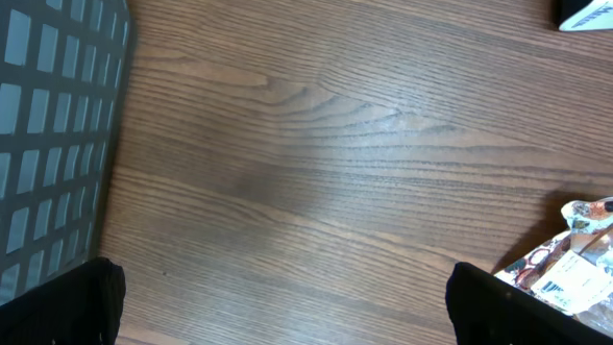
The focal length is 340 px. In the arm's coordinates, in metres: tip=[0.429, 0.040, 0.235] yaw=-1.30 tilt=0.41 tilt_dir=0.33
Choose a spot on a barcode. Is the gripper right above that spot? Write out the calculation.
Barcode: pixel (552, 287)
Spot straight below the gripper: (286, 180)
Offset right in the image ~ 0.240 m
Offset up in the image ~ -0.090 m
Image right, in the arm's axes = (cos(yaw), sin(yaw)) = (cos(-1.30), sin(-1.30)) = (0.267, -0.964)
Image up, in the arm's axes = (-sin(yaw), cos(yaw)) = (0.964, 0.267)
Move = offset right * image right + offset up * image up = 0.240 * (0.267, -0.964) + (-0.090) * (0.964, 0.267) = (-0.023, -0.255) m
New position = tip + move = (0.429, 0.040) + (-0.023, -0.255) = (0.406, -0.215) m
Length of the move = sqrt((-0.023)**2 + (-0.255)**2) = 0.256 m
Lined up (within 0.02 m)? 0.256 >= 0.02, so no
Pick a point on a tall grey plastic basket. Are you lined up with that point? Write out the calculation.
Tall grey plastic basket: pixel (40, 23)
Spot straight below the gripper: (286, 180)
Offset right in the image ~ -0.138 m
Offset up in the image ~ 0.104 m
Image right, in the arm's axes = (cos(yaw), sin(yaw)) = (cos(-1.30), sin(-1.30)) = (0.267, -0.964)
Image up, in the arm's axes = (-sin(yaw), cos(yaw)) = (0.964, 0.267)
Move = offset right * image right + offset up * image up = -0.138 * (0.267, -0.964) + 0.104 * (0.964, 0.267) = (0.063, 0.161) m
New position = tip + move = (0.429, 0.040) + (0.063, 0.161) = (0.492, 0.201) m
Length of the move = sqrt(0.063**2 + 0.161**2) = 0.173 m
Lined up (within 0.02 m)? 0.173 >= 0.02, so no
